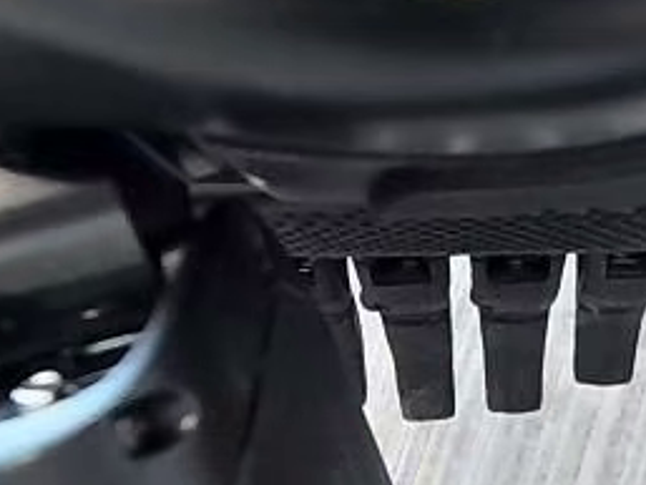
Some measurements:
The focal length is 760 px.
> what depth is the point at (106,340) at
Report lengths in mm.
65 mm
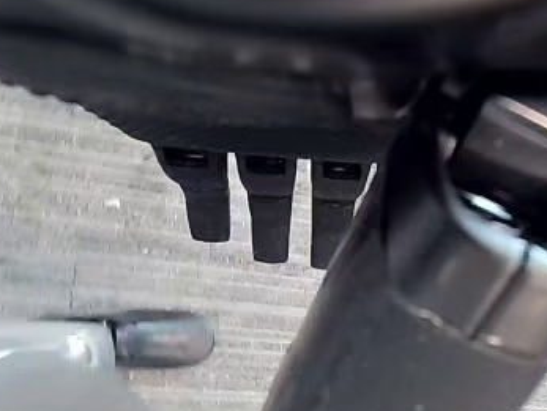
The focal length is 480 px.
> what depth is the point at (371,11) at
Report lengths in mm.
45 mm
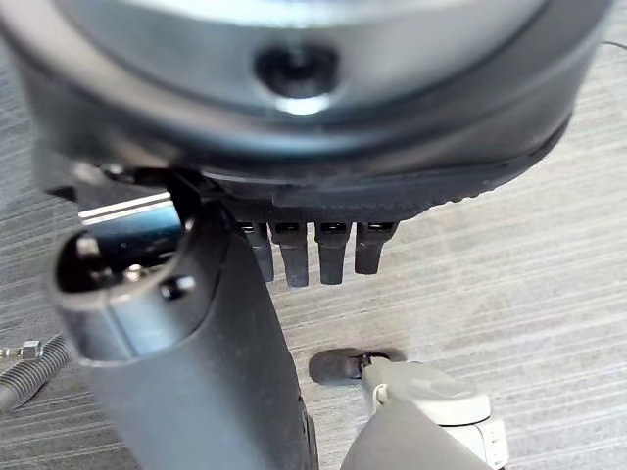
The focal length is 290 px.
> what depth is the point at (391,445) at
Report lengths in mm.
203 mm
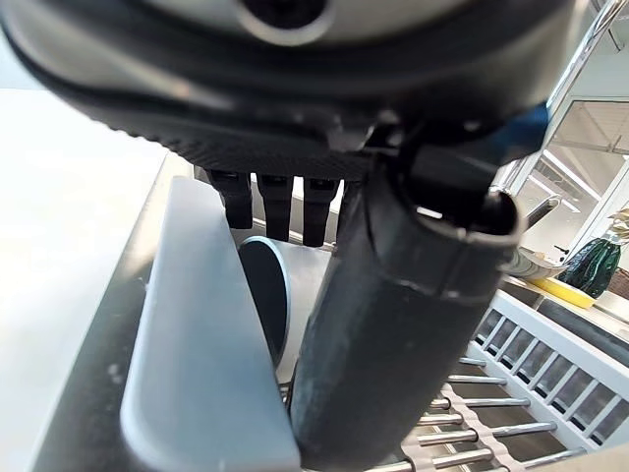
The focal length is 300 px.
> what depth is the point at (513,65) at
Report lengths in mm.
45 mm
